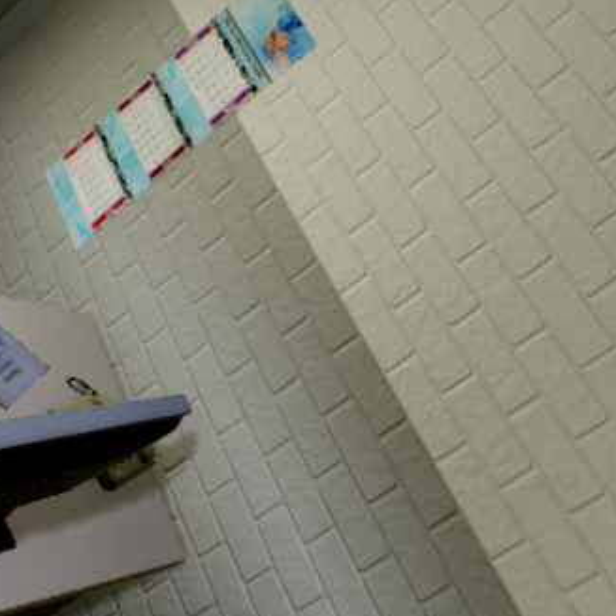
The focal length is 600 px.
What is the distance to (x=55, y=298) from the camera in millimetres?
2120

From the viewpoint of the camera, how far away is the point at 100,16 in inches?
90.0

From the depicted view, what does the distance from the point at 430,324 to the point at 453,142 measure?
1.56ft

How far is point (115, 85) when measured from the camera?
7.15ft

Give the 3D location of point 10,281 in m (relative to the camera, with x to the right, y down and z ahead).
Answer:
(-0.97, -0.08, 2.24)

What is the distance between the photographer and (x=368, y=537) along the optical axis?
1.43 metres

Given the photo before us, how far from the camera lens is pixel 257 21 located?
1.92 metres

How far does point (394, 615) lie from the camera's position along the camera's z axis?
1.36m

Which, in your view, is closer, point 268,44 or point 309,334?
point 309,334

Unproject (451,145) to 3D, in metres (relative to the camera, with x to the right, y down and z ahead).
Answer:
(0.38, -0.41, 1.52)

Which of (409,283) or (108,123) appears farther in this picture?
(108,123)

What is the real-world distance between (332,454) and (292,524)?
0.67 feet

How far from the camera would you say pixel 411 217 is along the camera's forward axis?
1.53 m

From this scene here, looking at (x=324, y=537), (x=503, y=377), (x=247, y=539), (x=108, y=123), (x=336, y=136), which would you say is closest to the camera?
(x=503, y=377)

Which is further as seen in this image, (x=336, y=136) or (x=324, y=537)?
(x=336, y=136)

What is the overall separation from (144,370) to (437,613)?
107 cm

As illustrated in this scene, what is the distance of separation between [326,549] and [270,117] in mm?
1210

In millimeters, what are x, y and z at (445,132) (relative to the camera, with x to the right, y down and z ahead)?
(364, -450, 1532)

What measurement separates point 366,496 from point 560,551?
1.54 ft

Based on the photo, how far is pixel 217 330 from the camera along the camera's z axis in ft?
5.81

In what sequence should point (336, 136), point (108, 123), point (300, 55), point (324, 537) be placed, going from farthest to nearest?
point (108, 123), point (300, 55), point (336, 136), point (324, 537)

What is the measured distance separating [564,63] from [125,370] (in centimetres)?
149

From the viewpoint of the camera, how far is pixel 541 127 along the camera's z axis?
1.40 m
